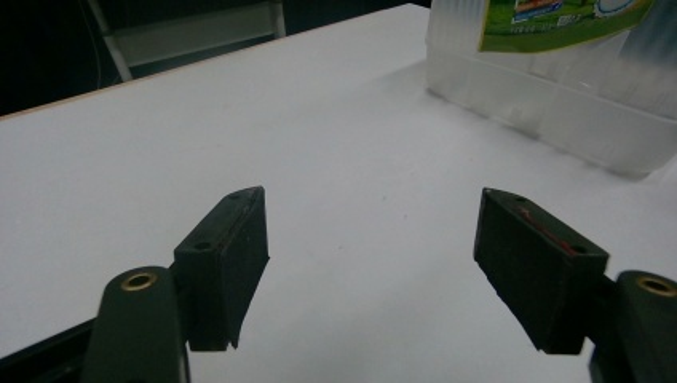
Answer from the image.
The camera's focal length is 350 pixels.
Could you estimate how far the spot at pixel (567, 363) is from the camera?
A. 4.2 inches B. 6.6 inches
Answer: B. 6.6 inches
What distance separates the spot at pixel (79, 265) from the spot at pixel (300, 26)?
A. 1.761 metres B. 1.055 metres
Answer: A. 1.761 metres
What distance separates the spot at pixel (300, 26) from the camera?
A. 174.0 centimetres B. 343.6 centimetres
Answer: A. 174.0 centimetres
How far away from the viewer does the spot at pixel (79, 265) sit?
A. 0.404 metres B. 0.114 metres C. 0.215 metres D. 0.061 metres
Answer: C. 0.215 metres
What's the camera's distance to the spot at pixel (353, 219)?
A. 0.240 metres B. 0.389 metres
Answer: A. 0.240 metres
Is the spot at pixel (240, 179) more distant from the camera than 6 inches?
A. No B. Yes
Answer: B. Yes
